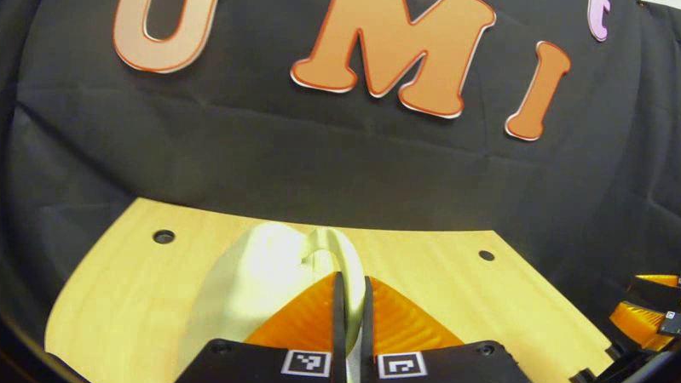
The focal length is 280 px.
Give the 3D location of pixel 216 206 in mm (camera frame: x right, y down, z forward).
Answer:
(-329, 53, 668)

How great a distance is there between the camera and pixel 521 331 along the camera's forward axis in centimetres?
43.8

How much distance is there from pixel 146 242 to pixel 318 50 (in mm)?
615

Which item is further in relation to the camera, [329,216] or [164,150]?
[329,216]

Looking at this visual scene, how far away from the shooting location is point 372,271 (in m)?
0.610

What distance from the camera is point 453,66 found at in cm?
48.0

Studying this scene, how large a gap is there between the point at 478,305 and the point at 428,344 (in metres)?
0.587

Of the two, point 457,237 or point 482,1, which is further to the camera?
point 457,237

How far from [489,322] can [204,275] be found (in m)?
0.620

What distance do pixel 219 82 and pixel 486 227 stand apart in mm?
885

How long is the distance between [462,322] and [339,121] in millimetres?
563

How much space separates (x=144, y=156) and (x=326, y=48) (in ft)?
1.751

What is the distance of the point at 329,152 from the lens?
591mm

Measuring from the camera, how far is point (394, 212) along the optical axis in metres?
0.717

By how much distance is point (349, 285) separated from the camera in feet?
0.430

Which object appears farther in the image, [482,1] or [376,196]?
[376,196]

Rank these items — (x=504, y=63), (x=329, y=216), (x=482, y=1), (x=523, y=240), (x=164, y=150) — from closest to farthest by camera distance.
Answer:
1. (x=482, y=1)
2. (x=504, y=63)
3. (x=164, y=150)
4. (x=329, y=216)
5. (x=523, y=240)

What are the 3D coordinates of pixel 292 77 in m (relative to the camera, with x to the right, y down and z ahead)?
(-0.096, -0.248, 0.476)

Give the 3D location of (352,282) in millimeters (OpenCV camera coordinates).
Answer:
(6, 54, 132)

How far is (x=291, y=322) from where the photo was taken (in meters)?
0.097

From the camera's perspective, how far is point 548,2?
35.0cm

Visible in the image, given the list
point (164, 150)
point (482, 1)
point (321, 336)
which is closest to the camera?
point (321, 336)

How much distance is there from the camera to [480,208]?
0.737 m
